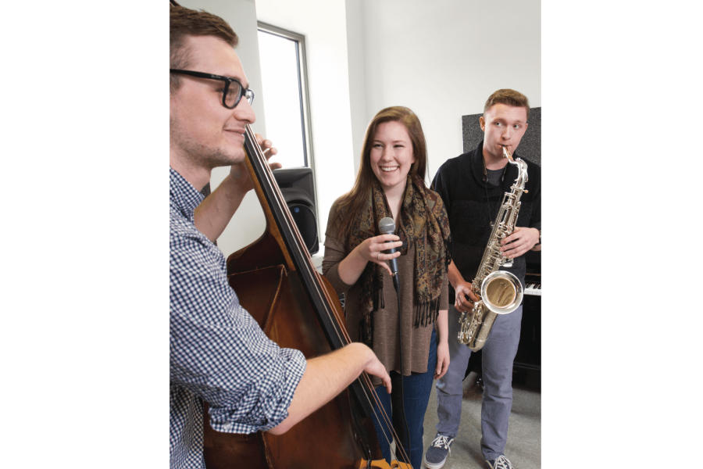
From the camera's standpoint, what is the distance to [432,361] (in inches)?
43.1

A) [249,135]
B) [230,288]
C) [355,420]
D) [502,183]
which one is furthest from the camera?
[502,183]

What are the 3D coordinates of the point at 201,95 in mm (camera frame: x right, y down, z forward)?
(-233, -215, 551)

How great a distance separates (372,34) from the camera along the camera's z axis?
3.29 feet

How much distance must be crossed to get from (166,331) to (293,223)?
37cm

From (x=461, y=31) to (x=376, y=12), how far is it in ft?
0.79

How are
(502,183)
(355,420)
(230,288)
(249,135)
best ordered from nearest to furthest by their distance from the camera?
(230,288)
(249,135)
(355,420)
(502,183)

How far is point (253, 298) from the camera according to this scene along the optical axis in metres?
0.75

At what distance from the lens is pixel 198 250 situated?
494 mm

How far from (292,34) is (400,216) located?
531 mm

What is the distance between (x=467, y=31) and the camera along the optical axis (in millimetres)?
967

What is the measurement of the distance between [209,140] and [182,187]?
3.4 inches

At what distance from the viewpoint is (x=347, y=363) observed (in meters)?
0.67

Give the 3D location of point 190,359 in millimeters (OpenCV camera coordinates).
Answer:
(-211, 164, 464)

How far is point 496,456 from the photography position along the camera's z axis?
1.14m

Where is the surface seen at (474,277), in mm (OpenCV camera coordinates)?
(388, 134, 1121)

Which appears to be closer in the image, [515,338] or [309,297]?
[309,297]

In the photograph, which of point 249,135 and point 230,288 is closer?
point 230,288

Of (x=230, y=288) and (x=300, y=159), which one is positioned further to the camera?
(x=300, y=159)

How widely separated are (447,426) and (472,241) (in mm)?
622

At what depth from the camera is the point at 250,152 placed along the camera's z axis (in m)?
0.71

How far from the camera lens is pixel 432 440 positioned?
1.22 metres

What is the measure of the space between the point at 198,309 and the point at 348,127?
64 centimetres
